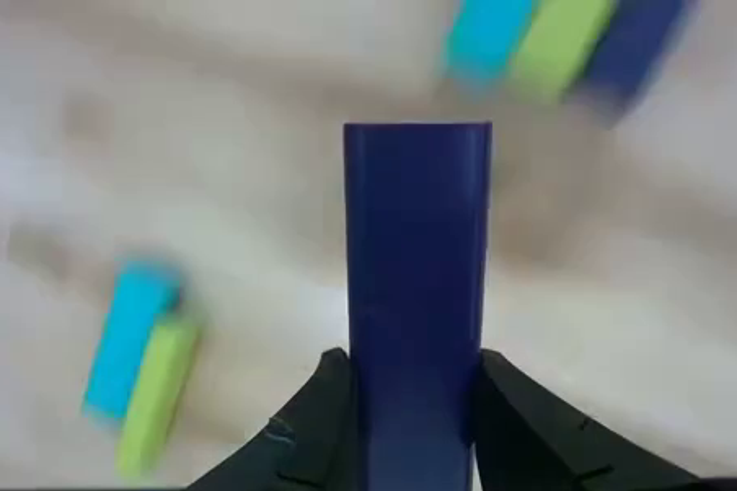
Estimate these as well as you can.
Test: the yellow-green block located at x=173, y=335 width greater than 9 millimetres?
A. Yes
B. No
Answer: A
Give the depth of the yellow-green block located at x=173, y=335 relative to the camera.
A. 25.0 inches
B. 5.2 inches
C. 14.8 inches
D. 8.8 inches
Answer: D
